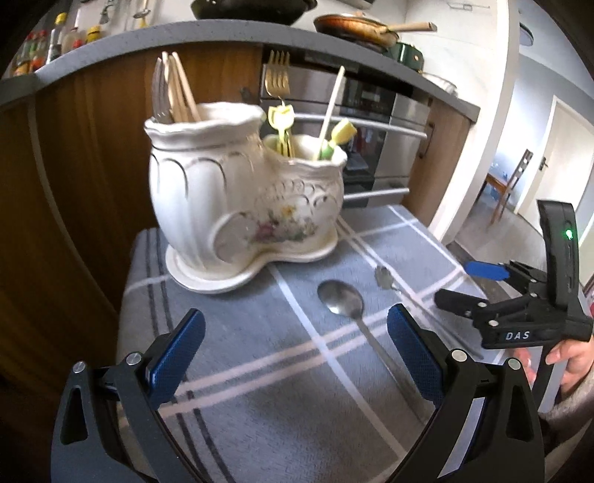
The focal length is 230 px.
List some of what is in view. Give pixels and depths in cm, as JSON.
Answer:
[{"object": "white two-pot ceramic utensil holder", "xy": [237, 207], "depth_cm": 14.4}, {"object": "shaped bowl", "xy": [382, 277], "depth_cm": 24.7}, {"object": "large steel spoon", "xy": [342, 301], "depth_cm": 21.7}, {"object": "blue checked cloth", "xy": [281, 401], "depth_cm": 13.9}]

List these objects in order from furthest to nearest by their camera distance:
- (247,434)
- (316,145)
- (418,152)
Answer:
1. (418,152)
2. (316,145)
3. (247,434)

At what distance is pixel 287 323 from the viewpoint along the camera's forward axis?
7.57 inches

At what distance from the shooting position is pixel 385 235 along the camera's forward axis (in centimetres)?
31.1

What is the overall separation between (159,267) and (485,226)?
7.577ft

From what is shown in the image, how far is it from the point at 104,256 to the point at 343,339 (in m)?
0.544

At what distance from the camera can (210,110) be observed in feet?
0.510

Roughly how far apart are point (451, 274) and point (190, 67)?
52.8 cm

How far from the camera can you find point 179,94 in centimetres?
13.3

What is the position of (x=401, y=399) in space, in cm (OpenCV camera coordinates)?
(8.7, 12.7, 14.4)

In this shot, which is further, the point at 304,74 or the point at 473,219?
the point at 473,219

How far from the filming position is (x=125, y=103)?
250 millimetres

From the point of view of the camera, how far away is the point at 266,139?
19.8 cm

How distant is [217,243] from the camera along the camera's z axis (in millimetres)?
153

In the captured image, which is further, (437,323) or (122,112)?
(122,112)

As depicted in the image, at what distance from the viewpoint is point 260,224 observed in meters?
0.172

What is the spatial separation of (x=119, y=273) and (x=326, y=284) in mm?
529

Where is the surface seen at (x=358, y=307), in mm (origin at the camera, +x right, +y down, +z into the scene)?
(60, 60, 214)
